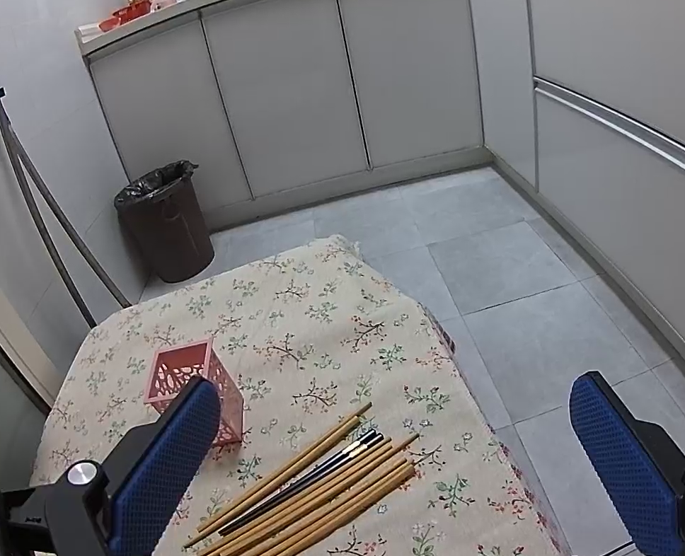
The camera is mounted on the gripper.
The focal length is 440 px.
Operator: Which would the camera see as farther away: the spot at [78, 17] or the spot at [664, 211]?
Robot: spot at [78, 17]
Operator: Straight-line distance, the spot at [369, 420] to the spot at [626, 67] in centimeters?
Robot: 69.0
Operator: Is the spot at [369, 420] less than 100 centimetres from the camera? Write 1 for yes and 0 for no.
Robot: 1
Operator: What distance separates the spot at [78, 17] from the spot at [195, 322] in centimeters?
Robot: 114.7
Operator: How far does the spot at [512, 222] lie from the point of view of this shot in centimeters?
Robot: 116.5
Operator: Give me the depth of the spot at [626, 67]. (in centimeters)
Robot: 56.0
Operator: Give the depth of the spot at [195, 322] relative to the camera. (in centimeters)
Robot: 65.8
